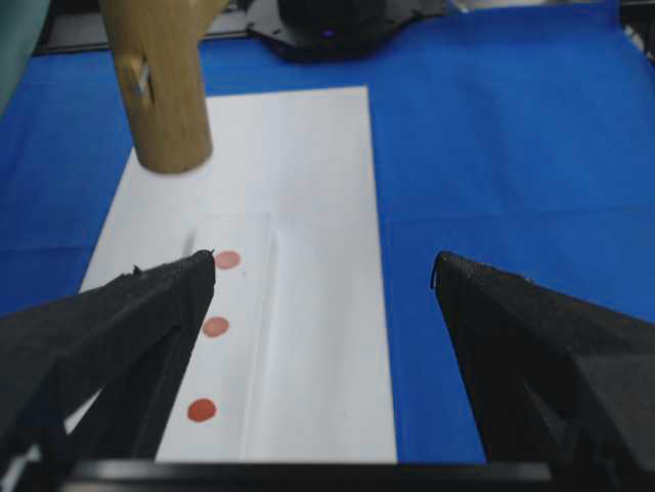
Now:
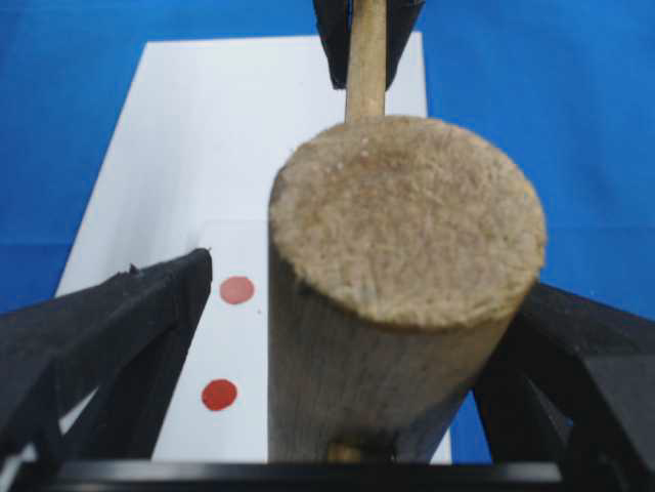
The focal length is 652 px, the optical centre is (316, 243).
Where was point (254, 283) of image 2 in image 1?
[239, 256]
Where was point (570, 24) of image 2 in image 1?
[484, 77]
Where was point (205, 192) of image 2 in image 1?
[199, 203]
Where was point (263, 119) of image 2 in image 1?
[244, 151]
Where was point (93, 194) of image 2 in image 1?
[110, 208]
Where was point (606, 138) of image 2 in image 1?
[509, 155]
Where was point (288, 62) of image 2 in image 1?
[262, 110]
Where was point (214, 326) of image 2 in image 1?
hidden
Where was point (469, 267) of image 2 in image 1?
moved
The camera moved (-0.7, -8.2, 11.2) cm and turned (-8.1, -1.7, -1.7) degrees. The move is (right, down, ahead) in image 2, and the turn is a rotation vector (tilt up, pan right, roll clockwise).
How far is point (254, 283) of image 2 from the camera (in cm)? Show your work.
In image 1: (239, 256)
Lens distortion: small
With the camera's turn undone = (239, 256) rotated by (8.1, 1.7, 1.7) degrees = (259, 162)
Disparity in y = 162 - 283 = -121 px
Pixels from centre = 162 - 243 = -81 px
Depth = (focal length · move down - pixels from centre · move ahead) / disparity = (652 · (-8.2) - (-81) · 11.2) / (-121) = (-5346.4 - (-907.2)) / (-121) = -4439.2 / (-121) = 36.7 cm
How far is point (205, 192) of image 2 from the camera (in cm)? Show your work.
In image 1: (199, 203)
Lens distortion: small
With the camera's turn undone = (199, 203) rotated by (8.1, 1.7, 1.7) degrees = (219, 106)
Disparity in y = 106 - 192 = -86 px
Pixels from centre = 106 - 243 = -137 px
Depth = (focal length · move down - pixels from centre · move ahead) / disparity = (652 · (-8.2) - (-137) · 11.2) / (-86) = (-5346.4 - (-1534.4)) / (-86) = -3812 / (-86) = 44.3 cm
